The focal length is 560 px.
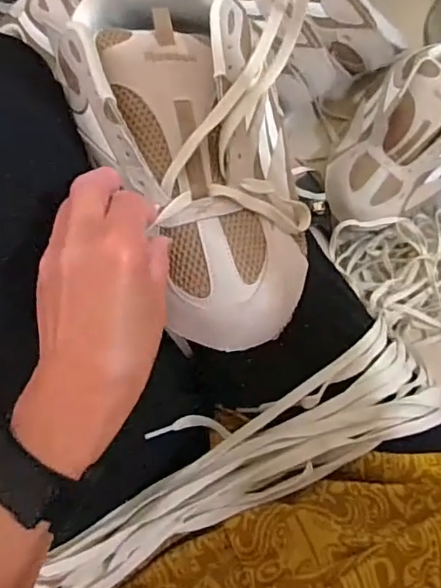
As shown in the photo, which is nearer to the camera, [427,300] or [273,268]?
[273,268]

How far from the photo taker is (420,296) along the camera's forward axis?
706mm

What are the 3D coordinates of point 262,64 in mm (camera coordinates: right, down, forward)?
(26, -144, 350)

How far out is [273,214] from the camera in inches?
13.99

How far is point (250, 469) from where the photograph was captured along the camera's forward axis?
35.5cm

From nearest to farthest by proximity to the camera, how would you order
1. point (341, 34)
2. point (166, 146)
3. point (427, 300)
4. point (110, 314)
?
1. point (110, 314)
2. point (166, 146)
3. point (341, 34)
4. point (427, 300)

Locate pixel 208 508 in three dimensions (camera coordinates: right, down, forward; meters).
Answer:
(-0.007, 0.132, 0.351)

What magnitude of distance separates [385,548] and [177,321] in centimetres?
17.1

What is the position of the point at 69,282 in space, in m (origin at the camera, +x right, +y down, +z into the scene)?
(-0.069, -0.005, 0.257)

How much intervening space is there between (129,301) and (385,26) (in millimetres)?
628

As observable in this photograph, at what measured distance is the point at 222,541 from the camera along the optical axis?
0.341m

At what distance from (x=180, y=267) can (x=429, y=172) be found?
17.87 inches

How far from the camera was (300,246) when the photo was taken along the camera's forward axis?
37.0 cm

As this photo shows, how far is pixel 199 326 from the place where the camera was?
0.341m

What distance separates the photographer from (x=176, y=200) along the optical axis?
13.08 inches

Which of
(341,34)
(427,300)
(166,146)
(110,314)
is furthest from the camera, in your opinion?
(427,300)

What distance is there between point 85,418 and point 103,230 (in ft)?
0.279

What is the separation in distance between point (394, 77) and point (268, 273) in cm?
44.3

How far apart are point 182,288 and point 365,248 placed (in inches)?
17.27

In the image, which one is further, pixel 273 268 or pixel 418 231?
pixel 418 231

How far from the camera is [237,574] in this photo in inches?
13.01

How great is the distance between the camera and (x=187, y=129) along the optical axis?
0.337 m
